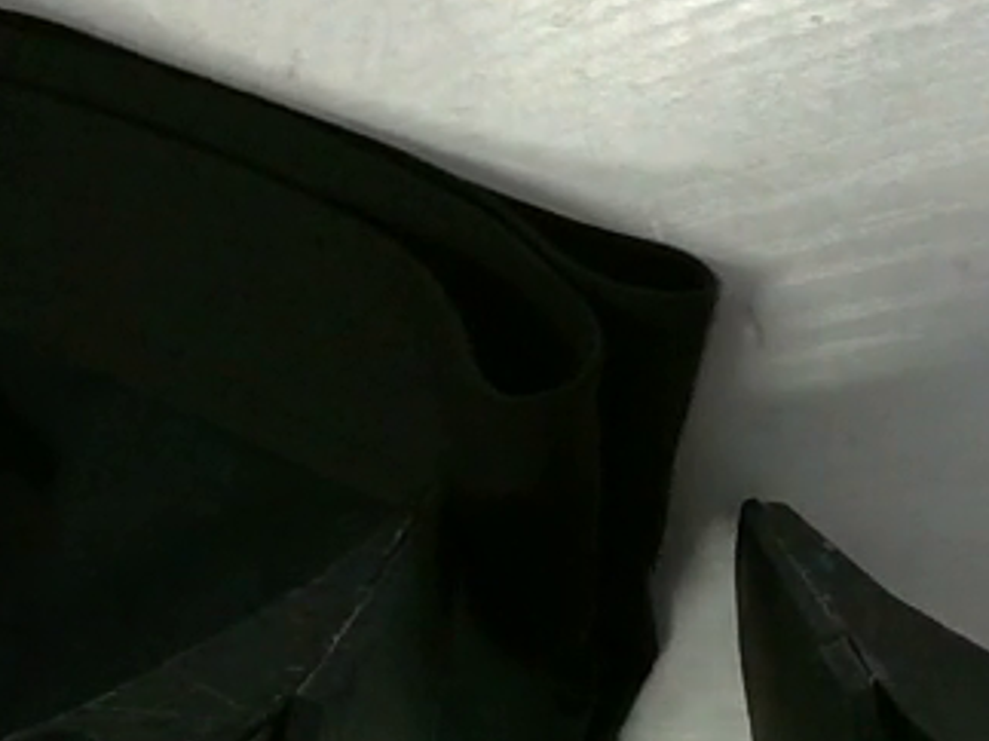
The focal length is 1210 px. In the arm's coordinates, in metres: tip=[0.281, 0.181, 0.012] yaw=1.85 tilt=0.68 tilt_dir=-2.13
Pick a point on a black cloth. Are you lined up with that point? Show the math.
Black cloth: pixel (35, 221)
Where the gripper would land, going straight down: (573, 505)
Offset right in the picture: about -0.090 m
Offset up in the picture: about 0.024 m
Picture right, in the arm's axes = (cos(yaw), sin(yaw)) = (cos(1.85), sin(1.85)) = (-0.276, 0.961)
Picture up, in the arm's axes = (-sin(yaw), cos(yaw)) = (-0.961, -0.276)
Move = offset right * picture right + offset up * picture up = -0.090 * (-0.276, 0.961) + 0.024 * (-0.961, -0.276) = (0.002, -0.093) m
Target = tip + move = (0.281, 0.181) + (0.002, -0.093) = (0.283, 0.088) m
Distance to move = sqrt(0.002^2 + (-0.093)^2) = 0.093 m
Lined up (within 0.02 m)? 0.093 >= 0.02, so no
